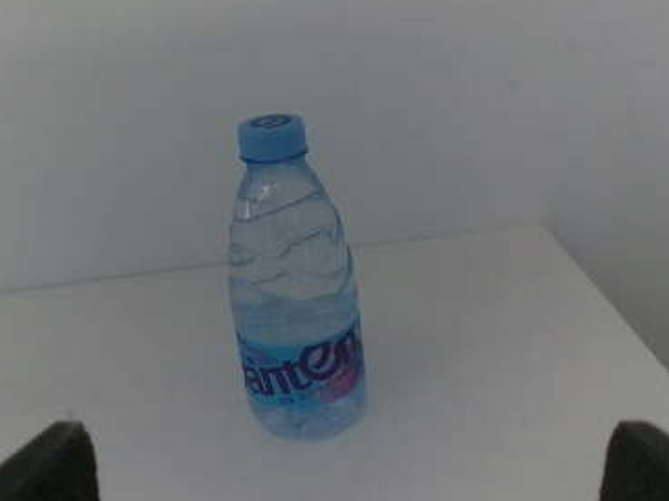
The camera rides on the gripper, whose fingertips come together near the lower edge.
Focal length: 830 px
Say whether the bottle at <291, 262> is left of the gripper.
[A] No
[B] Yes
B

Does the blue cap at <271, 134> sit on the left-hand side of the gripper in this picture?
[A] No
[B] Yes
B

What depth would a depth sensor at the camera report for the bottle at <291, 262>?
[A] 39.2 cm
[B] 81.1 cm
[C] 27.2 cm
[D] 56.4 cm
A

